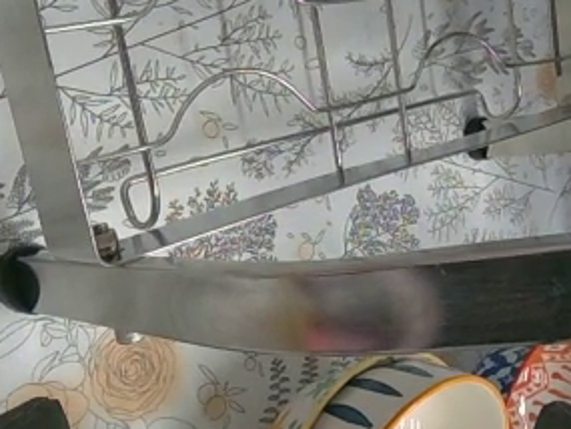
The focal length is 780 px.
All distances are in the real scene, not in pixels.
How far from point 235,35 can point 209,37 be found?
13mm

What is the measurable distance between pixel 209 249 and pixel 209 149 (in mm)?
40

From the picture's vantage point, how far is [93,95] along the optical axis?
28.9 cm

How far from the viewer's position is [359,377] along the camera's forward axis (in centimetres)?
29.8

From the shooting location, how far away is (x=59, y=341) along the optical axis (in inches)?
10.98

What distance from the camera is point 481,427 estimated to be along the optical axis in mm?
326

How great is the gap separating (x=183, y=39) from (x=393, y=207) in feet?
0.46

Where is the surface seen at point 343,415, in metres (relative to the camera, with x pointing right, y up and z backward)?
(0.021, -0.074, -0.281)

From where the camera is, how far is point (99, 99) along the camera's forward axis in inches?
11.44

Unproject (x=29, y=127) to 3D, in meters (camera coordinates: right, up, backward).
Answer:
(-0.068, 0.022, -0.212)

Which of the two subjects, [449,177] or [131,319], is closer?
[131,319]

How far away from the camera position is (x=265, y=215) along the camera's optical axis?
1.114 feet

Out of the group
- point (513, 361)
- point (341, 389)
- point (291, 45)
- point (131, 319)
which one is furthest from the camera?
point (513, 361)

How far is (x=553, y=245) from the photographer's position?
14.1 cm

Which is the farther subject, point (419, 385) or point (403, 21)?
point (403, 21)

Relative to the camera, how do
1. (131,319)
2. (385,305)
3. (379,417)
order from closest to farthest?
1. (385,305)
2. (131,319)
3. (379,417)

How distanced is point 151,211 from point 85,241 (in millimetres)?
94

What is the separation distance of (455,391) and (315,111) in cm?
13.8

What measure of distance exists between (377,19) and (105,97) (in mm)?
152

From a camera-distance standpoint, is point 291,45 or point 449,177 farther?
point 449,177

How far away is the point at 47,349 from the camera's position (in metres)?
0.28

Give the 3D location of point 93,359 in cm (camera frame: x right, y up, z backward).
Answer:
(-7.1, -5.4, -28.7)

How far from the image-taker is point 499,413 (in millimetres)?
321
